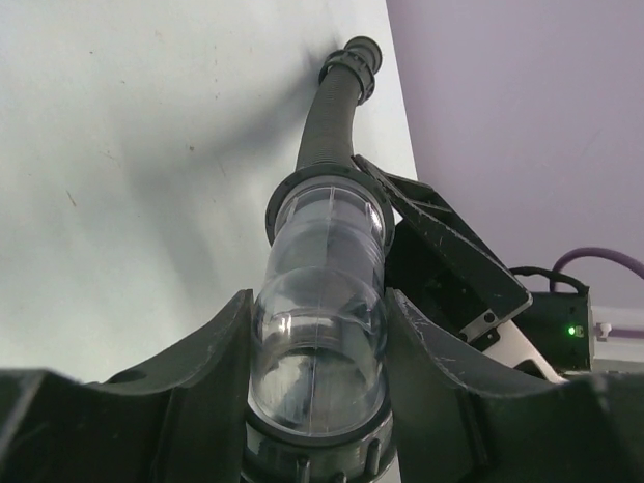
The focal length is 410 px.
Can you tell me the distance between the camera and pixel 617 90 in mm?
641

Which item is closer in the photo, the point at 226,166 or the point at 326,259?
the point at 326,259

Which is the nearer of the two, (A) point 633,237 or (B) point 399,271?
(B) point 399,271

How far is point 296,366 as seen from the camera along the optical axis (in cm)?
11.8

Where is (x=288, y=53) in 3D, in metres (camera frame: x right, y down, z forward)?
(-0.036, -0.206, 0.444)

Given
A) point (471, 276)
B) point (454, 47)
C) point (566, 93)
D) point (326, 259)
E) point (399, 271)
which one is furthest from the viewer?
point (454, 47)

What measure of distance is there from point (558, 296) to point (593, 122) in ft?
1.809

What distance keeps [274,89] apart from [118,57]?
17.3 centimetres

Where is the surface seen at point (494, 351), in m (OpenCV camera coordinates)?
(0.100, 0.064, 0.233)

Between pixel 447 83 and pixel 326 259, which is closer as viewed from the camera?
pixel 326 259

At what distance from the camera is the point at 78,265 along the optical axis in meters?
0.248

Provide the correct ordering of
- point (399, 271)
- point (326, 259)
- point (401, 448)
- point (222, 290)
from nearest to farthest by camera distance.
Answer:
1. point (401, 448)
2. point (326, 259)
3. point (399, 271)
4. point (222, 290)

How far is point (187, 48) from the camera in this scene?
12.81 inches

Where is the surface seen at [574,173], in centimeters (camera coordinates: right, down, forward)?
(45.2, -12.2, 71.6)

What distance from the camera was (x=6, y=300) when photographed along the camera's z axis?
21.7 centimetres

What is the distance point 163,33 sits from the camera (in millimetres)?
307

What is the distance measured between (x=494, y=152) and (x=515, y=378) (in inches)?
30.86

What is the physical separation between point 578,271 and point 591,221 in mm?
110

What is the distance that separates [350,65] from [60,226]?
32.0 cm

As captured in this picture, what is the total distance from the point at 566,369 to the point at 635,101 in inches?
23.30

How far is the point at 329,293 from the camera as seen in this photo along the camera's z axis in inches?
5.05

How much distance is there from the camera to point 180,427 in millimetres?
62

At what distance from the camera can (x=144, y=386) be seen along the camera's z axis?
0.067m
